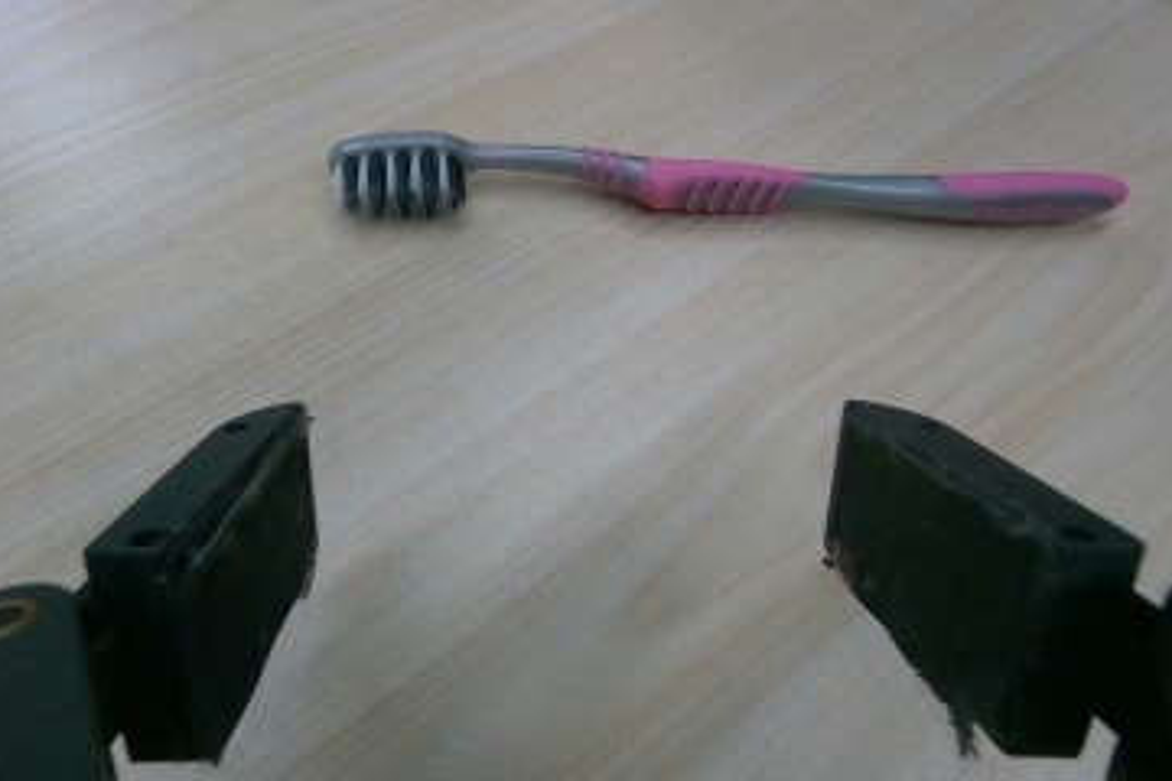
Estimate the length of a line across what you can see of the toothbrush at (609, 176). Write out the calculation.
True size ≈ 18.2 cm
Endpoints: (333, 175), (1118, 179)
Size in the image = √((1118 - 333)² + (179 - 175)²) = 785 px
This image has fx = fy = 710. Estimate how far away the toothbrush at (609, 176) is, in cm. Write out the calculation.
Depth = focal length · true size / size in the image = 710 · 18.2 / 785 = 16.5 cm
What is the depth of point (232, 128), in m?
0.169
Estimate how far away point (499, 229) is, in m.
0.160
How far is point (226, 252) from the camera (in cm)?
15.2
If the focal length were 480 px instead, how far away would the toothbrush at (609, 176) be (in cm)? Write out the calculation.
Depth = focal length · true size / size in the image = 480 · 18.2 / 785 = 11.1 cm
